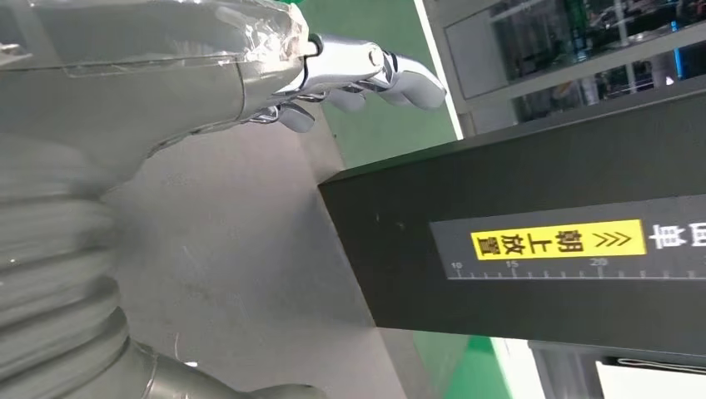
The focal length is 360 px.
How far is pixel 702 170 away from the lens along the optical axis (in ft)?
0.53

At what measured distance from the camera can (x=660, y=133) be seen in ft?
0.53

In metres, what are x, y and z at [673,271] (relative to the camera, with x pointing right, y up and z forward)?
(0.163, -0.035, 0.181)

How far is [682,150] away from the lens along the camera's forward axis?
16.1cm

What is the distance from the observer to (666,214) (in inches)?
6.82

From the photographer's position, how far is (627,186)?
178mm

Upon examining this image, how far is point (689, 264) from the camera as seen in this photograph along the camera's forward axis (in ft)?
0.58

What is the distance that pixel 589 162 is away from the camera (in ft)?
0.60

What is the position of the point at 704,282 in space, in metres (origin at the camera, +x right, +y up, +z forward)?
(0.173, -0.040, 0.176)

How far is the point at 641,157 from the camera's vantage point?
0.558ft

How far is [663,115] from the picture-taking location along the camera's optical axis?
0.16 metres

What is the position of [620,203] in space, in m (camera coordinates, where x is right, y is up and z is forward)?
(0.137, -0.001, 0.182)
